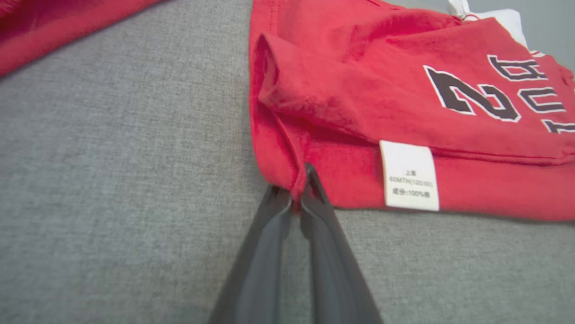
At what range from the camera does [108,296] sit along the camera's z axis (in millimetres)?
69

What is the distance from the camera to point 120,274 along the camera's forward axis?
72 mm

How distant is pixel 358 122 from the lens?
115 millimetres

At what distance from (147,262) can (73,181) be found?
0.131 ft

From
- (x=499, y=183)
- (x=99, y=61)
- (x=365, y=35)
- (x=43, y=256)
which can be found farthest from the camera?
(x=365, y=35)

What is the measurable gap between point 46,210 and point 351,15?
0.725 ft

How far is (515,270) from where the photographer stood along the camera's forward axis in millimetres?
112

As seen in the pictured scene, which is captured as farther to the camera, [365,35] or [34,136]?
[365,35]

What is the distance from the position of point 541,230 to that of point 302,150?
15.4cm

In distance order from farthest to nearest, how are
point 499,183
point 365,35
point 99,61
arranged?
point 365,35 > point 499,183 > point 99,61

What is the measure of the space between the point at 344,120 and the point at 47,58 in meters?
0.140

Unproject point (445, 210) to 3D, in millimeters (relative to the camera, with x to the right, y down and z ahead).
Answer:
(80, 25, 115)

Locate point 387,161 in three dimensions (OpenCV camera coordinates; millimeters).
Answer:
(50, 0, 113)

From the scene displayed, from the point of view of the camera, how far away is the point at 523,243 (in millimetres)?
120

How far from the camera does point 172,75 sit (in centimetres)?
11.0

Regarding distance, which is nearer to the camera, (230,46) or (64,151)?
(64,151)

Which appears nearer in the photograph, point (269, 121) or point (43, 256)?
point (43, 256)

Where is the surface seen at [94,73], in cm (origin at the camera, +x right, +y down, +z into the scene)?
(-8.7, -4.0, 10.0)

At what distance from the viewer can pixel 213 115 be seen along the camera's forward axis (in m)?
0.106

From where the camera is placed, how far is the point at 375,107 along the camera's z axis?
4.88 inches

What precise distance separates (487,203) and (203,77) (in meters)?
0.162

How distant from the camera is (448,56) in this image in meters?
0.188

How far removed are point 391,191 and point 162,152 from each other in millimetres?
101
